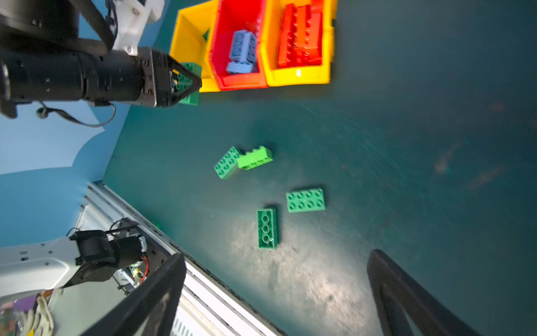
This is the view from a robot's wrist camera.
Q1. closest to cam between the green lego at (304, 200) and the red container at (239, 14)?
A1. the green lego

